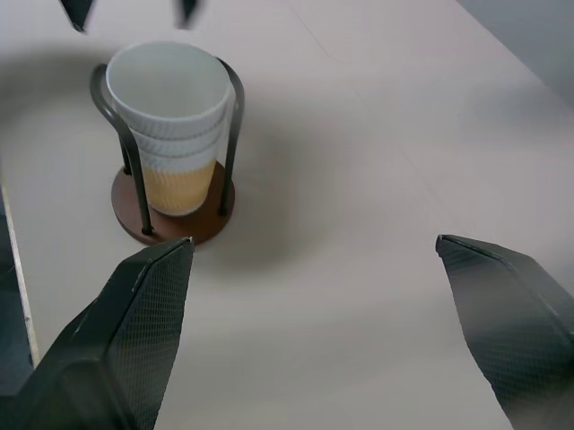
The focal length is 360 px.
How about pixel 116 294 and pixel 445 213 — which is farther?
pixel 445 213

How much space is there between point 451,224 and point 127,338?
0.389 meters

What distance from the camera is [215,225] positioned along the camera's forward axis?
11.99 inches

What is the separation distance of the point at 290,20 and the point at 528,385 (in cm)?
55.8

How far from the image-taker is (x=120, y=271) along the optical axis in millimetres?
73

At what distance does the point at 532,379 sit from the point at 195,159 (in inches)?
8.19

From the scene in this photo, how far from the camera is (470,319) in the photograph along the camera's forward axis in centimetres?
8.5

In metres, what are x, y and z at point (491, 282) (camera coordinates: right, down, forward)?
(0.046, 0.015, 0.077)

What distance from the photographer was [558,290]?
0.067 m

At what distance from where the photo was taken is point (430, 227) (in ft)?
1.233

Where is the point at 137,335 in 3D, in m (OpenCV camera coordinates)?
(-0.027, 0.022, 0.066)

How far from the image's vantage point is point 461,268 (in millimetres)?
89

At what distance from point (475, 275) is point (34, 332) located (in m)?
0.279

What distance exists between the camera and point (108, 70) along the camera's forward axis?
0.200m

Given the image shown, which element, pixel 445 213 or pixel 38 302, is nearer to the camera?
pixel 38 302

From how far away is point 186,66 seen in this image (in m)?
0.225

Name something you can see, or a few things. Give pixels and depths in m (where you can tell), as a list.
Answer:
- wire cup holder [206,224]
- paper cups [173,124]: 0.197 m

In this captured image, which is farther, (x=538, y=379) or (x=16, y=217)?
(x=16, y=217)
